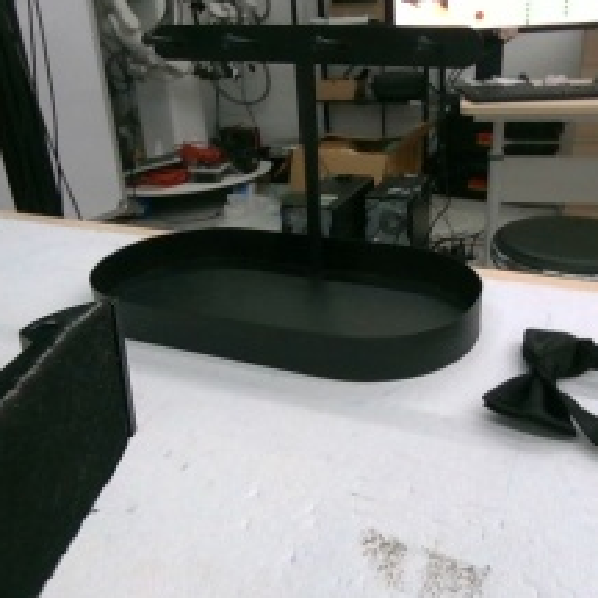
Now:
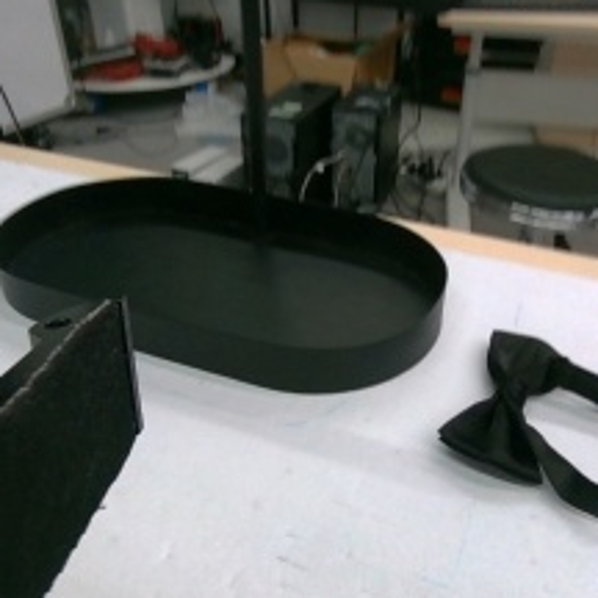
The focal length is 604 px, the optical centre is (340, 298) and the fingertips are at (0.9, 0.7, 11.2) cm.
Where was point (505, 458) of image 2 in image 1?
[541, 413]
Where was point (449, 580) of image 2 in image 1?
[499, 505]
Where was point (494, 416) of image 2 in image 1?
[530, 387]
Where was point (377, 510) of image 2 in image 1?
[434, 460]
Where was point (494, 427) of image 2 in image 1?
[531, 394]
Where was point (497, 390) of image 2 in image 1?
[531, 367]
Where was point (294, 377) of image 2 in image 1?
[352, 367]
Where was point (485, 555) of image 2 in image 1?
[530, 488]
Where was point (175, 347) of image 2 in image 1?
[248, 351]
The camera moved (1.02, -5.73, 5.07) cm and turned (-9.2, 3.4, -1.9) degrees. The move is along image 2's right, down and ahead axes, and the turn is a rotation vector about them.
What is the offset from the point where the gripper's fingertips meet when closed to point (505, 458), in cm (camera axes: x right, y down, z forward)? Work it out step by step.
Same point in image 1: (541, 413)
Lens distortion: small
Without the rotation = (541, 413) rotated by (9.2, -3.4, 1.9) degrees = (496, 319)
Disparity in y = 319 - 458 = -139 px
Pixels from centre = 319 - 298 = 21 px
Depth = (focal length × move down - pixels from centre × move ahead) / disparity = (604 × (-5.73) - 21 × 5.07) / (-139) = (-3460.92 - 106.47) / (-139) = -3567.39 / (-139) = 25.7 cm
Right of the camera = (x - centre x) × depth / focal length = (505 - 340) × 25.7 / 604 = 7.0 cm
Down from the camera = (y - centre y) × depth / focal length = (458 - 298) × 25.7 / 604 = 6.8 cm
Offset = (right, down, depth) - fingertips = (7.0, 6.8, 25.7) - (0.9, 0.7, 11.2) = (6.1, 6.1, 14.5) cm
Between the fingers? no
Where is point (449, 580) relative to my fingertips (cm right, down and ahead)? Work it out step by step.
Same point in image 1: (499, 505)
Lens distortion: small
Without the rotation = (499, 505) rotated by (9.2, -3.4, 1.9) degrees = (451, 404)
Disparity in y = 404 - 580 = -176 px
Pixels from centre = 404 - 298 = 106 px
Depth = (focal length × move down - pixels from centre × move ahead) / disparity = (604 × (-5.73) - 106 × 5.07) / (-176) = (-3460.92 - 537.42) / (-176) = -3998.34 / (-176) = 22.7 cm
Right of the camera = (x - centre x) × depth / focal length = (449 - 340) × 22.7 / 604 = 4.1 cm
Down from the camera = (y - centre y) × depth / focal length = (580 - 298) × 22.7 / 604 = 10.6 cm
Offset = (right, down, depth) - fingertips = (4.1, 10.6, 22.7) - (0.9, 0.7, 11.2) = (3.2, 9.9, 11.5) cm
Between the fingers? no
